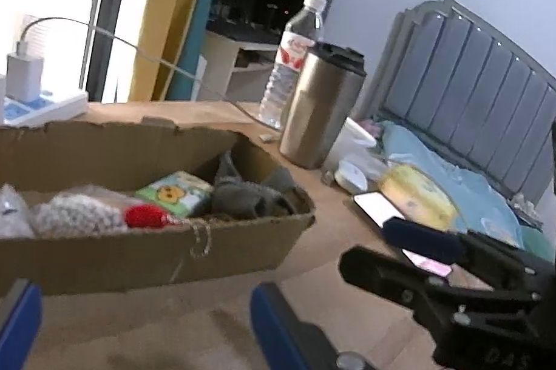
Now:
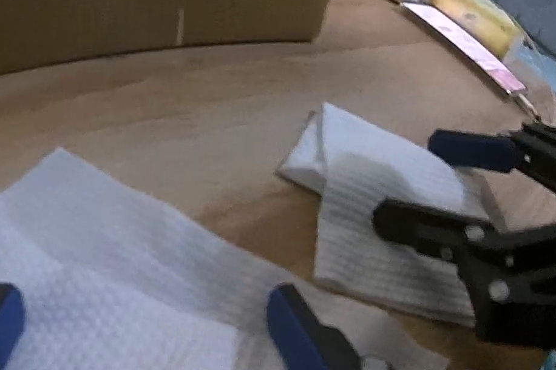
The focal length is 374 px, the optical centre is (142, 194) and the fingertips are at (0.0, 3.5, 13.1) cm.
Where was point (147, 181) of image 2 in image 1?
out of view
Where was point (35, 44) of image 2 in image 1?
[52, 283]
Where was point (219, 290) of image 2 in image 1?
out of view
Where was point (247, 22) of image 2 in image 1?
[230, 264]
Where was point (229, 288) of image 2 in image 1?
out of view
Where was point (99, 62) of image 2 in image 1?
[105, 297]
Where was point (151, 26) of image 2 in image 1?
[153, 273]
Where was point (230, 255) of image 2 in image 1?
out of view
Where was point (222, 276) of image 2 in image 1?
out of view
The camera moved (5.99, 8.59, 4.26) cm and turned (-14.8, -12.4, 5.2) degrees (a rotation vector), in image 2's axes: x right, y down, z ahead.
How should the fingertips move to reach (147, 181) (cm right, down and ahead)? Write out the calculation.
Match in image 1: out of view, so can't triangulate
Estimated depth ≈ 15.7 cm
Right of the camera = (x - centre x) · depth / focal length = (147 - 142) · 15.7 / 374 = 0.2 cm
Down from the camera = (y - centre y) · depth / focal length = (181 - 194) · 15.7 / 374 = -0.5 cm
Offset = (right, down, depth) - fingertips = (0.2, -0.5, 15.7) - (0.0, 3.5, 13.1) = (0.2, -4.0, 2.6) cm
Between the fingers? no
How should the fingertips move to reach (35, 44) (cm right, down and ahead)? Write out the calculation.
Match in image 1: (52, 283)
Lens distortion: too large to triangulate
Estimated depth ≈ 20.1 cm
Right of the camera ≈ -6.3 cm
Down from the camera ≈ -8.8 cm
Offset = (right, down, depth) - fingertips = (-6.3, -8.8, 20.1) - (0.0, 3.5, 13.1) = (-6.3, -12.3, 7.0) cm
Between the fingers? no
